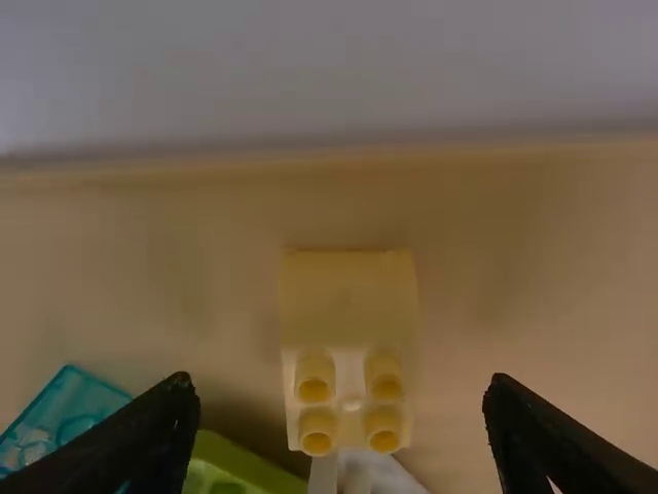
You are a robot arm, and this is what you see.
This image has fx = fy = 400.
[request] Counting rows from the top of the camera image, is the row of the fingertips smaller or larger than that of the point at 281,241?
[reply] larger
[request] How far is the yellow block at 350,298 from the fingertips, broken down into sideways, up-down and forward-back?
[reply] 0.2 centimetres to the right, then 2.1 centimetres up, then 1.0 centimetres forward
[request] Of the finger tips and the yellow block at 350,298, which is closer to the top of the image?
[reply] the yellow block at 350,298
